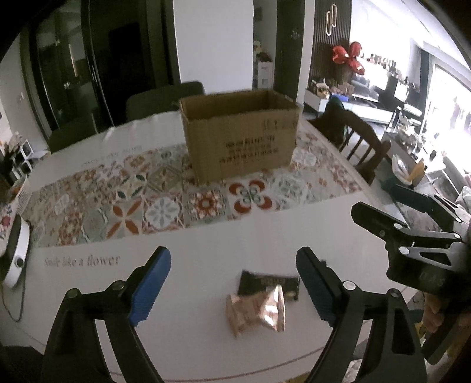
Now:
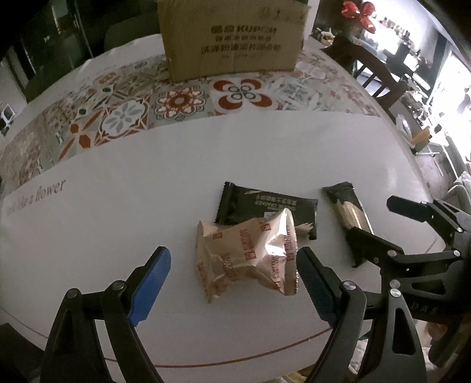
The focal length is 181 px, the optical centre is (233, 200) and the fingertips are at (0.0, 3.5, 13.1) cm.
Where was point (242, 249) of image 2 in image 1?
[253, 308]
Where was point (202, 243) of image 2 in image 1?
[231, 306]
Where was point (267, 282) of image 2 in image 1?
[267, 326]
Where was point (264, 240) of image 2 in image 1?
[265, 304]
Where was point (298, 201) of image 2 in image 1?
[286, 279]
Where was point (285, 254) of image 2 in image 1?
[277, 311]
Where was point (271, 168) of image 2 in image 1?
[271, 259]
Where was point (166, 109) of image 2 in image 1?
[197, 211]
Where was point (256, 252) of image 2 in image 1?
[260, 310]
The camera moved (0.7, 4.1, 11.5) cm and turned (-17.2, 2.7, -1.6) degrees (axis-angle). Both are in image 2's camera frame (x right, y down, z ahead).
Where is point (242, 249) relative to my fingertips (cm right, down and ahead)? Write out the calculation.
In image 1: (253, 308)
Lens distortion: too large to triangulate
Estimated depth ≈ 11.6 cm
Right of the camera = (x − centre x) × depth / focal length = (242 − 233) × 11.6 / 181 = 0.6 cm
Down from the camera = (y − centre y) × depth / focal length = (249 − 200) × 11.6 / 181 = 3.1 cm
From the fingertips = (right, down, depth) − fingertips = (0.6, 3.1, 11.6) − (0.0, 3.5, 13.1) = (0.6, -0.4, -1.5) cm
Would closing now pinch that exact spot? yes
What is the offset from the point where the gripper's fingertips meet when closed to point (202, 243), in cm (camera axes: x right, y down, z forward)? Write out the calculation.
In image 1: (231, 306)
Lens distortion: significant, but it mostly cancels in the depth
Without the rotation = (231, 306) rotated by (17.2, -2.7, 1.6) degrees = (221, 242)
Shift in x = 221 − 202 = 19 px
Pixels from centre = 221 − 233 = -12 px
Depth = (focal length × move right − pixels from centre × move ahead) / shift = (181 × 0.7 − (-12) × 11.5) / 19 = (126.7 − (-138)) / 19 = 264.7 / 19 = 13.9 cm
Right of the camera = (x − centre x) × depth / focal length = (202 − 233) × 13.9 / 181 = -2.4 cm
Down from the camera = (y − centre y) × depth / focal length = (243 − 200) × 13.9 / 181 = 3.3 cm
From the fingertips = (right, down, depth) − fingertips = (-2.4, 3.3, 13.9) − (0.0, 3.5, 13.1) = (-2.4, -0.2, 0.8) cm
Would closing now pinch that exact spot? maybe
